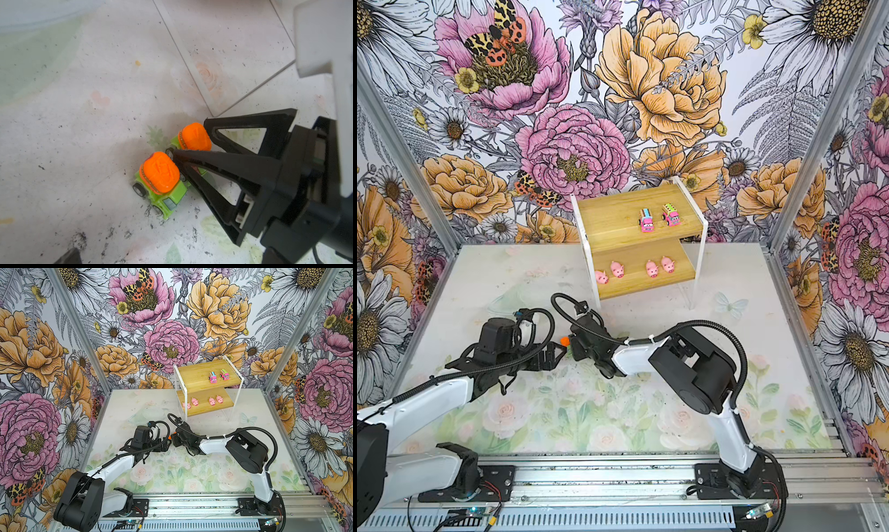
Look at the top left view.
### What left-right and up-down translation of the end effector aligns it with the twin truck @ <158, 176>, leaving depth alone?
Left: 1.0 centimeters and up: 1.3 centimeters

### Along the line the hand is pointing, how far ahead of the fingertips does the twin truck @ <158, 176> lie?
Approximately 5.5 centimeters

